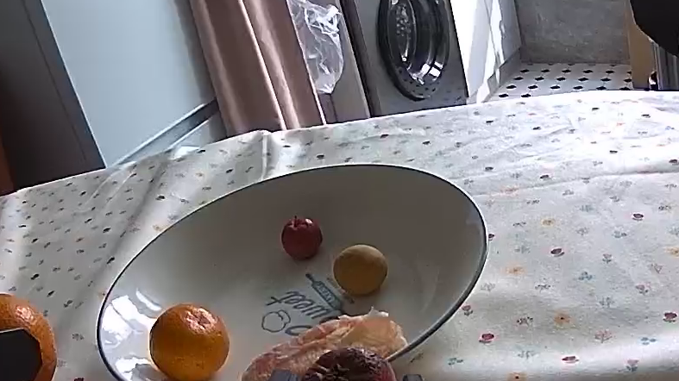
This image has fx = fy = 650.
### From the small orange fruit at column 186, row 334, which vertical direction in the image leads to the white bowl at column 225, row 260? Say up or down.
up

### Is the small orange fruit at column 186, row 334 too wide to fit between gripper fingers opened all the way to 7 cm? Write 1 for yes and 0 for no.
0

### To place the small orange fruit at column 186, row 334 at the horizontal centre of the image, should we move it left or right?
right

